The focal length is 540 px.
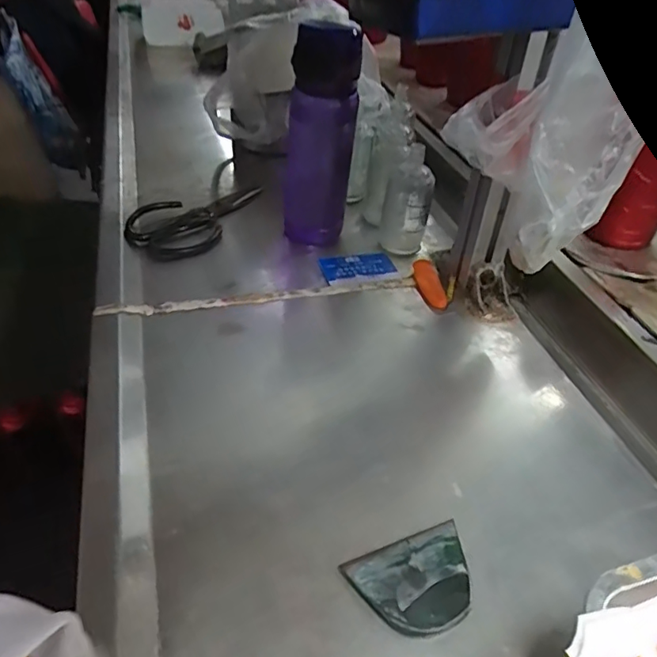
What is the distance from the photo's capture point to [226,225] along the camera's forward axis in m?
0.65

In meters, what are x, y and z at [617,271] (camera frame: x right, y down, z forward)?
(0.317, -0.063, 0.595)

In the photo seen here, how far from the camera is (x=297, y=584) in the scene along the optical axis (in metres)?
0.34

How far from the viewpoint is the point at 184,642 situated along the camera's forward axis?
0.31 metres

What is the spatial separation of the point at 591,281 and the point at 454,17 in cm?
31.8

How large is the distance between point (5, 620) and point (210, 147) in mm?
815

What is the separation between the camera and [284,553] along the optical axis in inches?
13.98

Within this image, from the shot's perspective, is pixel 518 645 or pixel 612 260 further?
pixel 612 260

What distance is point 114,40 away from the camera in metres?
1.18

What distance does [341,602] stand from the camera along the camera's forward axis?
1.096 ft

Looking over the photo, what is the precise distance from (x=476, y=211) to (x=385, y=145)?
180 millimetres

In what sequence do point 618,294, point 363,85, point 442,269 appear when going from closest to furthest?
point 618,294 < point 442,269 < point 363,85

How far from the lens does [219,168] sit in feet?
2.56

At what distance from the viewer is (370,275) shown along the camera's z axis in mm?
612

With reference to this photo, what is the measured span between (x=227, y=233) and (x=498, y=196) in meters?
0.31

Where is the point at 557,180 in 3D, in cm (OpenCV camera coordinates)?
(15.0, -9.7, 35.5)

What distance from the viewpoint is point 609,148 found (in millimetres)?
334

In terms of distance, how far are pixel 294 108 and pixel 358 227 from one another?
0.19 metres

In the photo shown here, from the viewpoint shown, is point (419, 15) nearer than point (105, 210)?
Yes

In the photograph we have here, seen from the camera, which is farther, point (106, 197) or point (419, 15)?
point (106, 197)

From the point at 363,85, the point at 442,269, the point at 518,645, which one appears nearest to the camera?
the point at 518,645

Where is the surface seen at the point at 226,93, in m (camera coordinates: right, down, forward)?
(-0.133, -0.306, 0.707)

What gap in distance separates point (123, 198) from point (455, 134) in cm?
45.6
